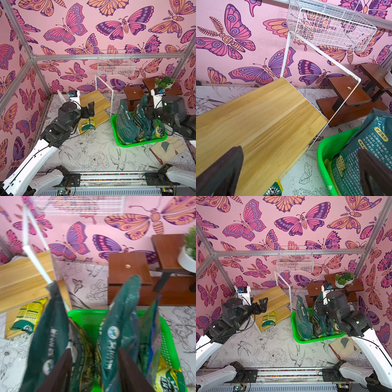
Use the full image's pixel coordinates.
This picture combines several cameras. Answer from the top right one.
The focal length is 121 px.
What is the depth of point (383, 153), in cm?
24.6
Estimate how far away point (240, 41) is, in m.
0.481
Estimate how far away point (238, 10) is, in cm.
41.1
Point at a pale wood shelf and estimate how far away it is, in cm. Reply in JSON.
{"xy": [245, 120], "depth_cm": 27.8}
